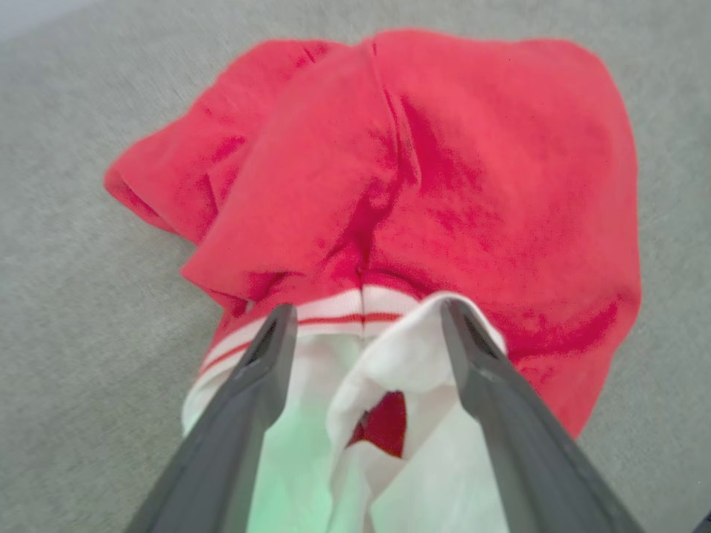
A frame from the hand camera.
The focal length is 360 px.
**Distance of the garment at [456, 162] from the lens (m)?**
0.119 m

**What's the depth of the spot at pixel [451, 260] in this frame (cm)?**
12.7 cm

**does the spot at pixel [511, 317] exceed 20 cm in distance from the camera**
no

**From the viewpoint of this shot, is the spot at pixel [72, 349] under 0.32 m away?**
yes

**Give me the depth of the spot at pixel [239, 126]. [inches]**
6.6 in

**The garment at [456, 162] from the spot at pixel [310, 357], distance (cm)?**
8.2 cm

